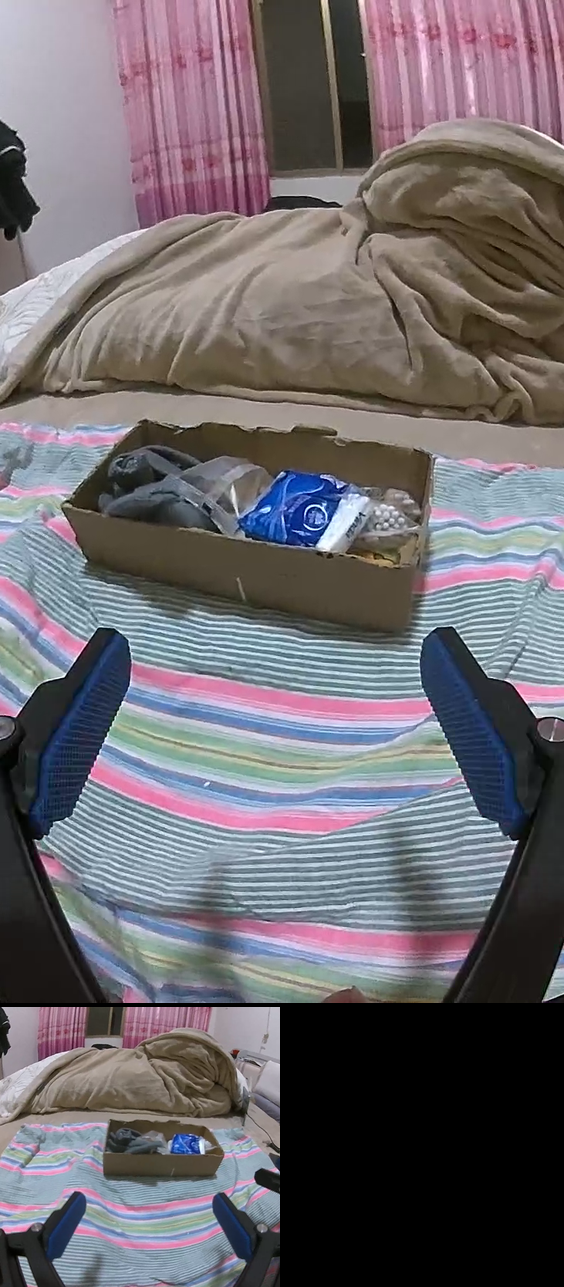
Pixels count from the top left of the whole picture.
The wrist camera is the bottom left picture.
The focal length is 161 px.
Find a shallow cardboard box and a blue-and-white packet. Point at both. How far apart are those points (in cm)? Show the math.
Shallow cardboard box: at (162, 1164), depth ≈ 31.1 cm
Blue-and-white packet: at (184, 1143), depth ≈ 33.3 cm
Gap across the image ≈ 6.5 cm
Depth gap = 33.3 − 31.1 = 2.2 cm
Straight-line distance = √(gap across the image² + depth gap²) = √(6.5² + 2.2²) = 6.9 cm
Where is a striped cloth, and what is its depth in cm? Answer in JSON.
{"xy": [136, 1216], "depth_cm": 28.2}
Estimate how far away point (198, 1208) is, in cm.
30.6
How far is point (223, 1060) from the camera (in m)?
0.578
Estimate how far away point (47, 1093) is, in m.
0.518
